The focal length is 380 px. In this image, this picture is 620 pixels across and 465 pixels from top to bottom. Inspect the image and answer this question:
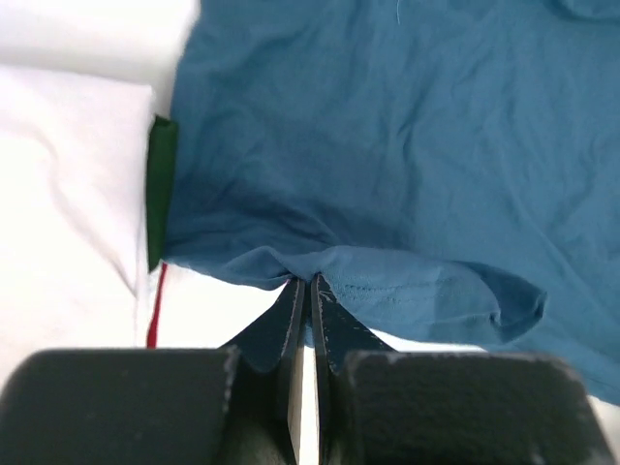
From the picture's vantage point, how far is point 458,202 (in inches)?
12.47

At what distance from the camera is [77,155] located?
208mm

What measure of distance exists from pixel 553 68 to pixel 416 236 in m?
0.192

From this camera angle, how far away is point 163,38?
0.243 meters

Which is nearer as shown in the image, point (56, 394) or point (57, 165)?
point (56, 394)

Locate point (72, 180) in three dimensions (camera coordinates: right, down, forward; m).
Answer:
(-0.127, -0.034, 0.209)

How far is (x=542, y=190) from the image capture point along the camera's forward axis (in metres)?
0.337

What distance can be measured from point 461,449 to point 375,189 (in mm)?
277

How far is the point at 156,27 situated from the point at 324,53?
0.113 m

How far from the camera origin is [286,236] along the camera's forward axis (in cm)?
25.7

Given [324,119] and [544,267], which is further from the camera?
[544,267]

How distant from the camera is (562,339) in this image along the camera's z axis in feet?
1.153

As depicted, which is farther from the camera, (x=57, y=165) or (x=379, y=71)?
(x=379, y=71)

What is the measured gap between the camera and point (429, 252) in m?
0.314

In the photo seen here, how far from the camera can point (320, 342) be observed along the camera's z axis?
0.271 feet

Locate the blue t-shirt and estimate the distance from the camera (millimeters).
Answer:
[387,145], 294 millimeters

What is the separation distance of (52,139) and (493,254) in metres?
0.335

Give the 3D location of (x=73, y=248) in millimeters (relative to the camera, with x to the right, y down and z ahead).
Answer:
(-128, 4, 213)
